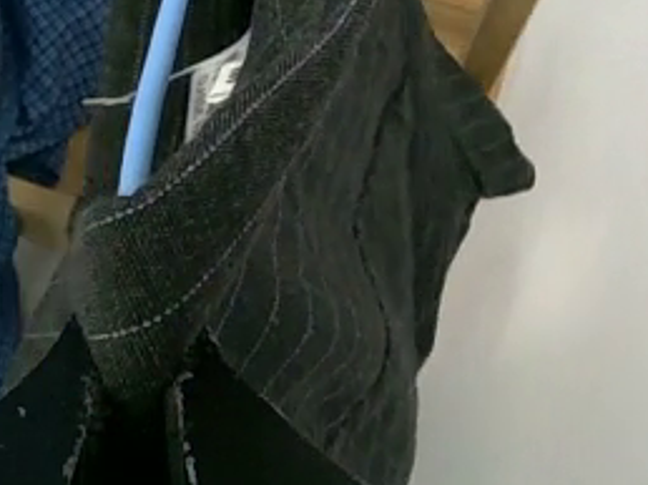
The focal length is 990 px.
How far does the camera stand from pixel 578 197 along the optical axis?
64.1cm

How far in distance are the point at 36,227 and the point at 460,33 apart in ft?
0.985

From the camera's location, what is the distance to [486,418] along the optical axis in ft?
1.904

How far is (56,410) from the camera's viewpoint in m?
0.095

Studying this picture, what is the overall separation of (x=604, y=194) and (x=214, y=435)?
58.3 cm

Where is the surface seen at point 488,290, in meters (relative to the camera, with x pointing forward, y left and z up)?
(0.610, -0.095, -0.027)

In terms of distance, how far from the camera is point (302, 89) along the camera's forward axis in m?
0.124

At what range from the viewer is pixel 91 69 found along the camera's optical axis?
1.901ft

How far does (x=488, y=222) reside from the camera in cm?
62.7

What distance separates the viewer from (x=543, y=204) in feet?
2.087

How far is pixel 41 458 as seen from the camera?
0.083 meters

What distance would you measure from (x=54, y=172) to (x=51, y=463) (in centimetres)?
52.7

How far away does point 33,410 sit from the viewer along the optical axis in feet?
0.312

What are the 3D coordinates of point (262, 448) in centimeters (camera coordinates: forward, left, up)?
(8.9, 0.6, -1.8)

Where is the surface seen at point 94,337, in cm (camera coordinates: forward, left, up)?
(10.8, 2.5, -1.1)
